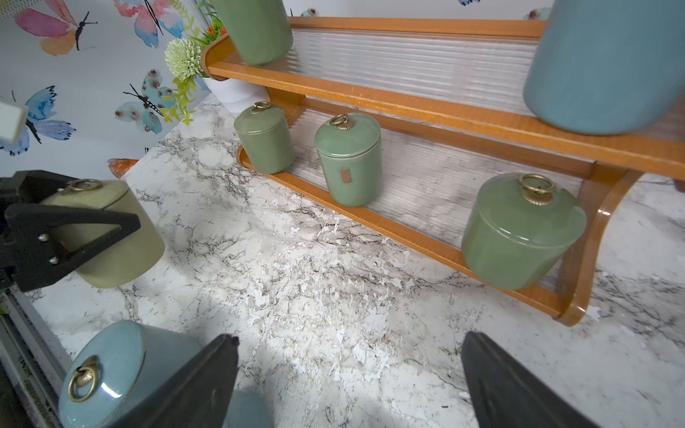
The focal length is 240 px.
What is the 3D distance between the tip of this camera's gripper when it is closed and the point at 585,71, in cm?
17.6

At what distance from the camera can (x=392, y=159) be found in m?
0.383

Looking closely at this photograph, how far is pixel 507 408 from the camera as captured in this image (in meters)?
0.074

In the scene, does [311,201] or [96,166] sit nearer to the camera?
[311,201]

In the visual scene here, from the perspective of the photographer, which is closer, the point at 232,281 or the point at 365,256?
the point at 365,256

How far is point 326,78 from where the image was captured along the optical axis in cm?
26.2

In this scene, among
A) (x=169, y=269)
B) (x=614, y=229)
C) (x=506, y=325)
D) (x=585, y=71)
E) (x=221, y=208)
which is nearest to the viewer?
(x=585, y=71)

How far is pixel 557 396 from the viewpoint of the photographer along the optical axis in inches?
2.46

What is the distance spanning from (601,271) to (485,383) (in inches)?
10.52

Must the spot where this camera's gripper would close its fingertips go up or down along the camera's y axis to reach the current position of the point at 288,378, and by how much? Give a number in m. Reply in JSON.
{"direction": "down", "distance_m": 0.114}

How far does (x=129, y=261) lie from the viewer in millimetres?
255

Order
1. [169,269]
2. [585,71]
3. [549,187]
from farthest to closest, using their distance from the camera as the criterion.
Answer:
[169,269], [549,187], [585,71]

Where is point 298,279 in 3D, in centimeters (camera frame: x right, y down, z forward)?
(-5.9, 8.2, 31.3)

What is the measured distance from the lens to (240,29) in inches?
10.68

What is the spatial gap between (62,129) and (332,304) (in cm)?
66.4

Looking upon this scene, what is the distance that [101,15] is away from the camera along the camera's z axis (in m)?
0.504

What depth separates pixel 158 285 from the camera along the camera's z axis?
0.355 meters

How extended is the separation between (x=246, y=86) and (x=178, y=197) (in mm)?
231

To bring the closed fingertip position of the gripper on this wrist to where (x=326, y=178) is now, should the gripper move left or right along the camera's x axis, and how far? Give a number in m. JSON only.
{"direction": "left", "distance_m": 0.028}

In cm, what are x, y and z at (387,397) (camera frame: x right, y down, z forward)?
(4.2, 16.5, 22.9)

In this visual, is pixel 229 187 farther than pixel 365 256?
Yes

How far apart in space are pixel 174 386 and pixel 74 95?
0.724 meters

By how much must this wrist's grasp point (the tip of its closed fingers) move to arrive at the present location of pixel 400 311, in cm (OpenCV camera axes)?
(5.8, 5.2, 17.2)

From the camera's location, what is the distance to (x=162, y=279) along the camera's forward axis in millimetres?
359

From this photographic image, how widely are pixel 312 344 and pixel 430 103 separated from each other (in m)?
0.255

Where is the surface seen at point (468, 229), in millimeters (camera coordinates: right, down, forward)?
(119, 15, 230)

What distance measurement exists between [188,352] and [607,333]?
16.56 inches
